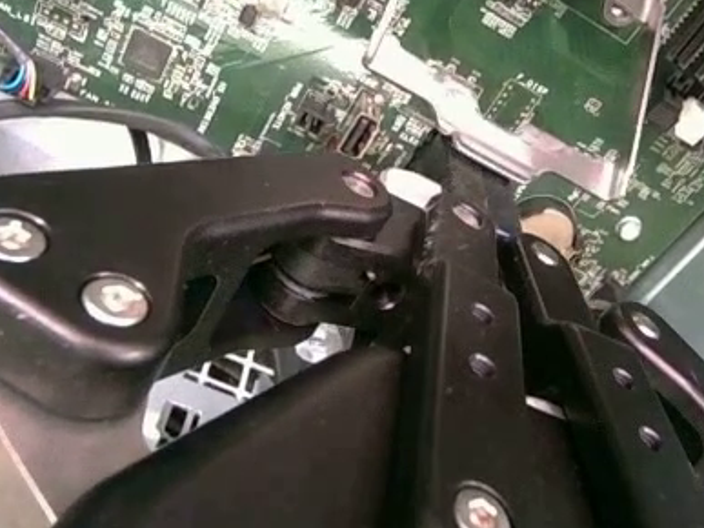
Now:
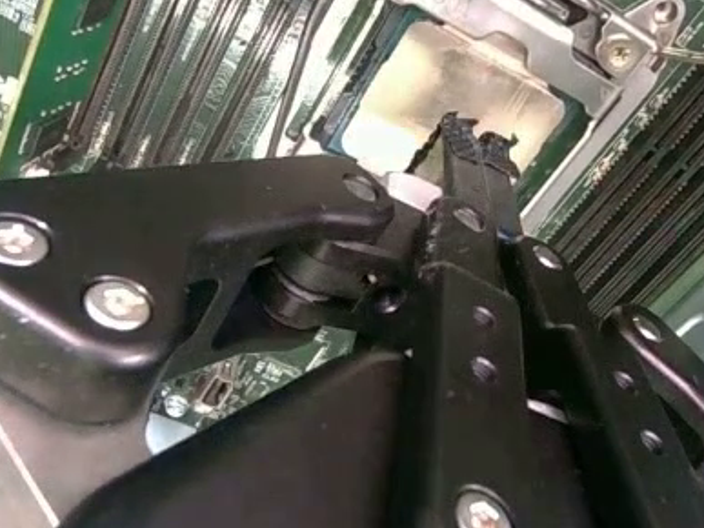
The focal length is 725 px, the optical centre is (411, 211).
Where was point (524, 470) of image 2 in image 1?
on the gripper
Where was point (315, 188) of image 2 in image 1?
on the gripper
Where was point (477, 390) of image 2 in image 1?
on the gripper
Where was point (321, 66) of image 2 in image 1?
out of view
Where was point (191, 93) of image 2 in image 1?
out of view
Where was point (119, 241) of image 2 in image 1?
on the gripper
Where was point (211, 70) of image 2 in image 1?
out of view
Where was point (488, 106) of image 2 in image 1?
out of view
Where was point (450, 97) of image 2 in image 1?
out of view
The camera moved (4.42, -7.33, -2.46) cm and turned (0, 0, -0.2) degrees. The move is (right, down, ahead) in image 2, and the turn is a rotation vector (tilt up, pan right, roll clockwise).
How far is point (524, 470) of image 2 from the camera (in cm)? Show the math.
In image 1: it moves with the camera, so can't triangulate
Depth ≈ 7.1 cm
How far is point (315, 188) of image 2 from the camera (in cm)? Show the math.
In image 1: it moves with the camera, so can't triangulate
Depth ≈ 10.7 cm
